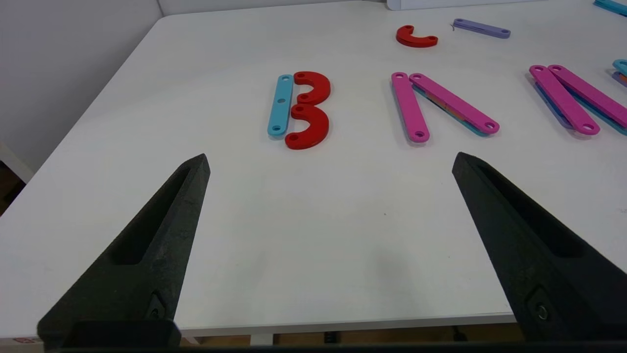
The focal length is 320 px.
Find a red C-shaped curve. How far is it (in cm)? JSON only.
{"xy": [419, 42], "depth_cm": 45.4}
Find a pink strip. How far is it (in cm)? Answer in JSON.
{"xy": [458, 107], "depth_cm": 33.8}
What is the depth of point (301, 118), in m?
0.358
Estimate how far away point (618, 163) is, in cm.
28.0
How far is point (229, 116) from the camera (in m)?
0.377
